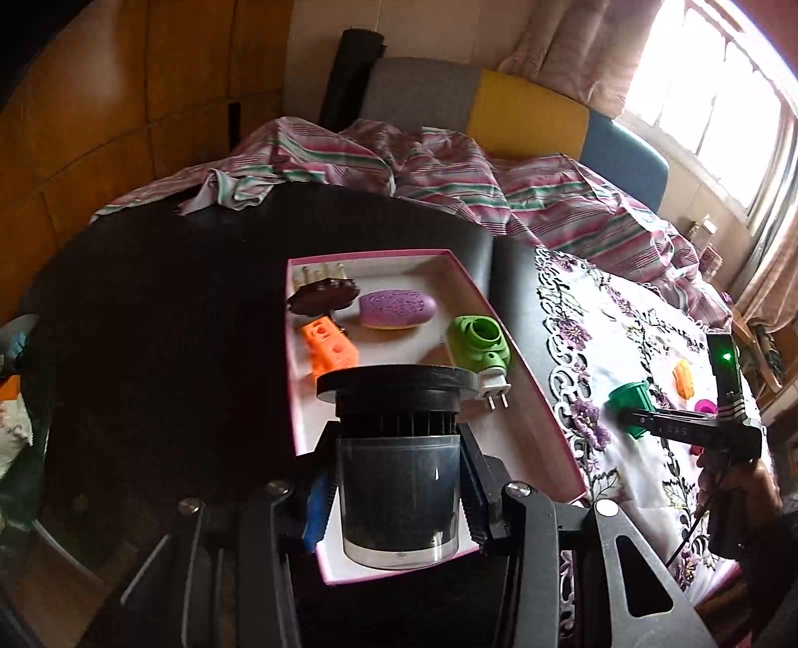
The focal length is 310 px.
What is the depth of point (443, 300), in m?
0.34
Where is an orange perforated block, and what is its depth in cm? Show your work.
Pixel: (330, 347)
Edges: (309, 350), (348, 338)
Size in the image = √((348 - 309)² + (350 - 338)²) = 41 px
Actual size ≈ 2.8 cm
Depth = focal length · actual size / size in the image = 310 · 2.8 / 41 = 21.2 cm
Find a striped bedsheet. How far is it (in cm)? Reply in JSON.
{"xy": [549, 201], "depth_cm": 64.6}
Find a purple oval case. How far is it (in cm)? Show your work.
Pixel: (383, 309)
Edges: (360, 309), (436, 309)
Size in the image = 436 - 360 = 76 px
Actual size ≈ 7.2 cm
Depth = focal length · actual size / size in the image = 310 · 7.2 / 76 = 29.4 cm
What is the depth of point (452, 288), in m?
0.34
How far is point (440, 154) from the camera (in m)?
0.70
